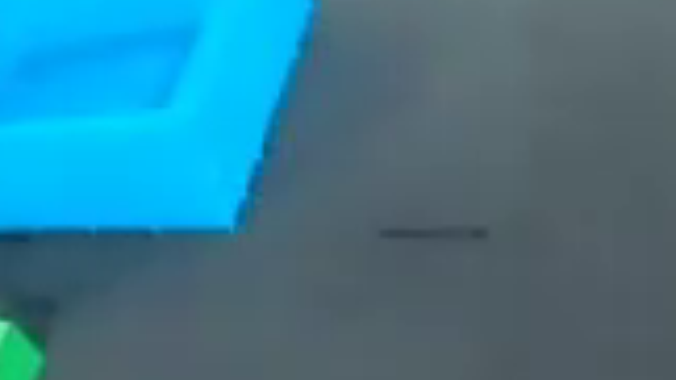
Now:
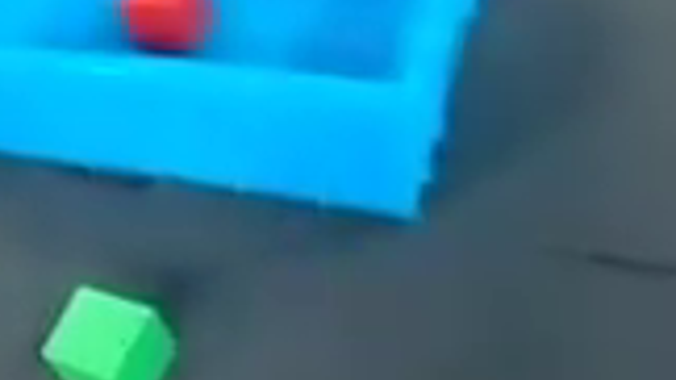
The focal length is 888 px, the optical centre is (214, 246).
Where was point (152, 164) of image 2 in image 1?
[28, 219]
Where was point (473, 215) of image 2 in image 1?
[285, 217]
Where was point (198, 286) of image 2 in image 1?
[61, 306]
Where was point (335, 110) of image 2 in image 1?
[132, 140]
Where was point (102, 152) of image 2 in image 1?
out of view
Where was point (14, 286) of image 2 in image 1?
out of view
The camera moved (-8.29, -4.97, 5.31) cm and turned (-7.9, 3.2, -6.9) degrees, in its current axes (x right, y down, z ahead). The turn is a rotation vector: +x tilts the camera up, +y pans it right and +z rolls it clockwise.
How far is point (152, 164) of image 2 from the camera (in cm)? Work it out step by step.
Match in image 1: (28, 219)
Lens distortion: small
With the camera's turn undone = (28, 219) rotated by (7.9, -3.2, 6.9) degrees = (-16, 68)
Parallax in x = -16 − 152 = -168 px
Pixels from centre = -16 − 214 = -230 px
Depth = (focal length × move right − pixels from centre × move ahead) / parallax = (888 × (-8.29) − (-230) × 5.31) / (-168) = (-7361.52 − (-1221.3)) / (-168) = -6140.22 / (-168) = 36.5 cm
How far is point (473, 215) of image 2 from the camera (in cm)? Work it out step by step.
Match in image 1: (285, 217)
Lens distortion: too large to triangulate
Estimated depth ≈ 32.1 cm
